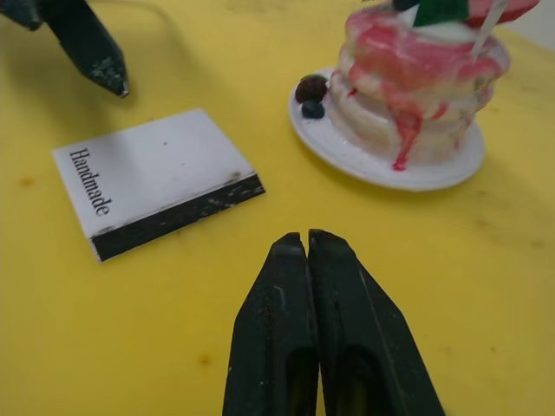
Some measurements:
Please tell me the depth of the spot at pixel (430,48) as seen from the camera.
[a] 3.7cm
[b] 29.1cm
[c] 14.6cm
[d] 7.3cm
c
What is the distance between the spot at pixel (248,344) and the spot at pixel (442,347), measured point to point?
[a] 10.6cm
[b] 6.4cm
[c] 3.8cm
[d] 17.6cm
a
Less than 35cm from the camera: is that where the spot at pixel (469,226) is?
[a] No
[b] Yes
b
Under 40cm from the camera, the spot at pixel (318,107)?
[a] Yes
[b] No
a
